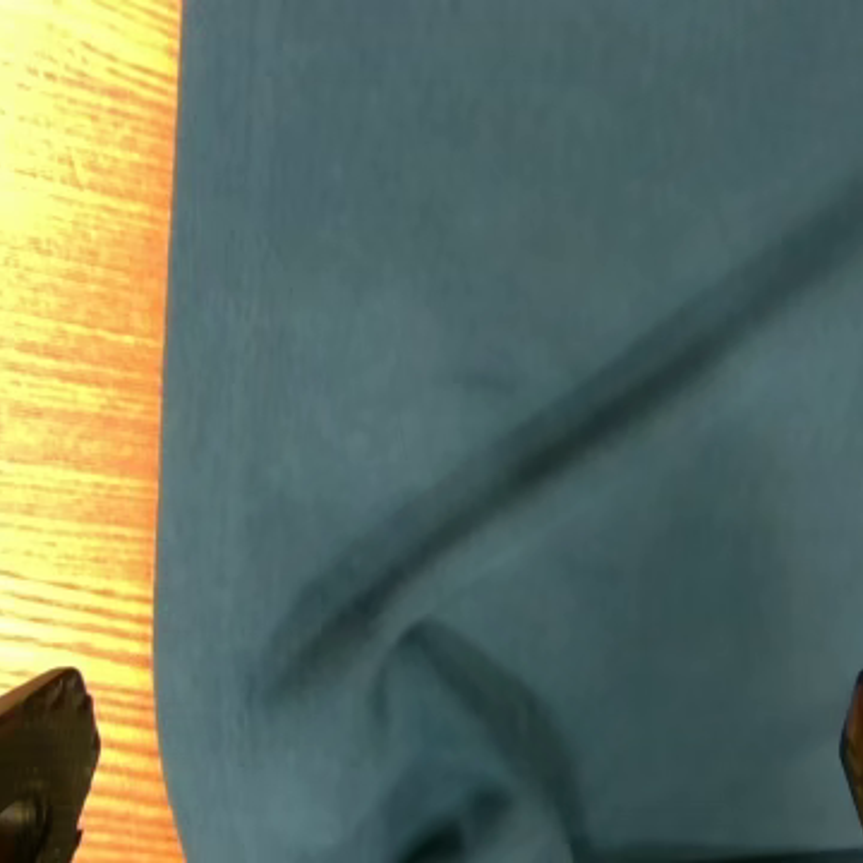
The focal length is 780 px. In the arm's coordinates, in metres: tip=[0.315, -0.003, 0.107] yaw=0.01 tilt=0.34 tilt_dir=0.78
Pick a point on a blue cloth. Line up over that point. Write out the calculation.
Blue cloth: pixel (705, 346)
Going straight down, the gripper lands at: (359, 463)
Offset right in the image ≈ 0.101 m
Offset up in the image ≈ 0.030 m
Image right, in the arm's axes = (cos(yaw), sin(yaw)) = (cos(0.01), sin(0.01)) = (1.000, 0.010)
Image up, in the arm's axes = (-sin(yaw), cos(yaw)) = (-0.010, 1.000)
Move = offset right × image right + offset up × image up = 0.101 × (1.000, 0.010) + 0.030 × (-0.010, 1.000) = (0.101, 0.031) m
Target = tip + move = (0.315, -0.003) + (0.101, 0.031) = (0.416, 0.028) m
Length of the move = √(0.101² + 0.031²) = 0.106 m
Lined up before moving (within 0.02 m)? 0.106 ≥ 0.02, so no
